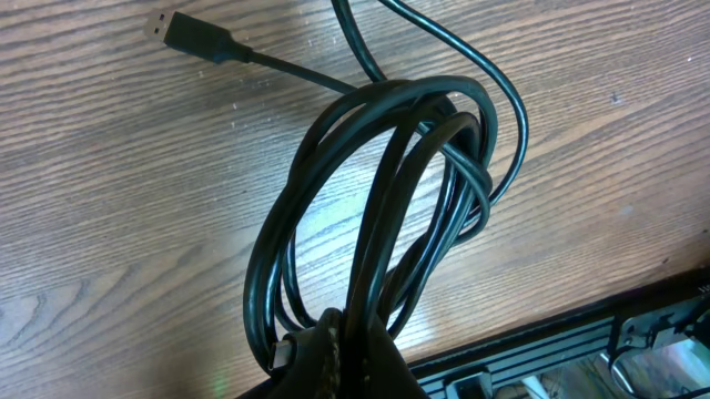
Depth of point (x=341, y=31) from the viewer (millimetres)? Number only.
188

If you stretched a string from point (x=54, y=186) straight to point (x=529, y=159), how long would it be (millimetres)? Number only.
298

Guess how far point (x=529, y=159) is from the lens. Answer in millimetres. Number only.
250

100 mm — is point (x=395, y=374) closer than that to the camera?
yes

Work out which of point (x=54, y=186) and point (x=173, y=330) is closer to the camera.
point (x=54, y=186)

